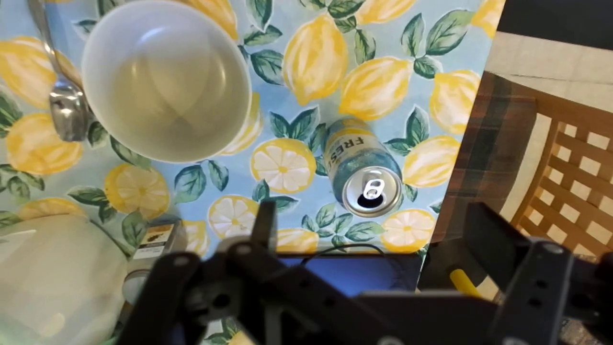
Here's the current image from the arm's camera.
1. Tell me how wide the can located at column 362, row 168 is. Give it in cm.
about 6.0 centimetres
